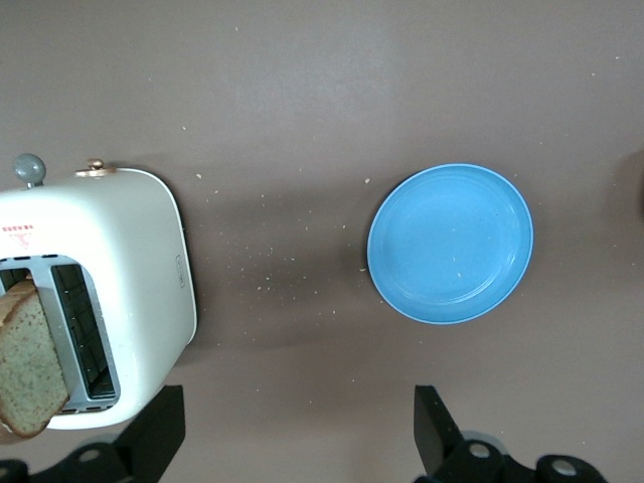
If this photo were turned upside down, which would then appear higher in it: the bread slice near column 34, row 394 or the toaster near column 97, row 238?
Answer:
the bread slice
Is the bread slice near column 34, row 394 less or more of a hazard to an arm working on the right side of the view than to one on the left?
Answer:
less
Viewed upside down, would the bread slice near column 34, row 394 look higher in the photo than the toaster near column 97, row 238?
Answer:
yes
